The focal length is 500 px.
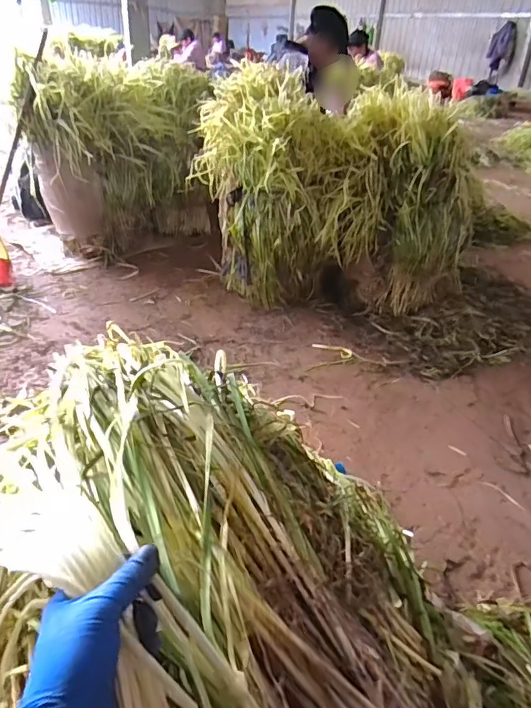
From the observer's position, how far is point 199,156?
1.658 meters

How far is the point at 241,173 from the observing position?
155.9 cm

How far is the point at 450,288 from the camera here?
1.721m

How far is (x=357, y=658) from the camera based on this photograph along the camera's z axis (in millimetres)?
389

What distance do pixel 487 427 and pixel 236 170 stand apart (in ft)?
3.507

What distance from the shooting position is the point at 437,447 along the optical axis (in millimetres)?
1239

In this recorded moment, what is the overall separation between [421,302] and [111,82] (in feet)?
4.400

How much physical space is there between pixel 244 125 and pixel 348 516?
1.298 metres

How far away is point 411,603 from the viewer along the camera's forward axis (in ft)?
1.941

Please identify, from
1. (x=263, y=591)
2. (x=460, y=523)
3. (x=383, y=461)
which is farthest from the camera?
(x=383, y=461)

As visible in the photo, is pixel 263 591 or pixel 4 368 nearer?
pixel 263 591

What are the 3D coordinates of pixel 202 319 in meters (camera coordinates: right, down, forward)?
(-0.206, -0.115, 1.633)

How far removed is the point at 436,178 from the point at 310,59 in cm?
103.0

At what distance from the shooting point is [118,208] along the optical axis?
6.466ft

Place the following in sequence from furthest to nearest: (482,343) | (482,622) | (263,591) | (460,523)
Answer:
1. (482,343)
2. (460,523)
3. (482,622)
4. (263,591)

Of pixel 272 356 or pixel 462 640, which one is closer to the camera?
pixel 462 640

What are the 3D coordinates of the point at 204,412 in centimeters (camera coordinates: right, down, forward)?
(-6.4, 6.1, 51.9)

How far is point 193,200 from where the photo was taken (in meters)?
2.192

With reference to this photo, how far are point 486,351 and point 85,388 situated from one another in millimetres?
1437

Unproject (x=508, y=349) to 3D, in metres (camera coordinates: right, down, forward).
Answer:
(0.788, -0.013, 1.609)

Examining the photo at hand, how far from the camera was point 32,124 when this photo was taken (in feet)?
5.785

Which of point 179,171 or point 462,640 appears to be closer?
point 462,640

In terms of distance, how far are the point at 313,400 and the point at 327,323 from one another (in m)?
0.442
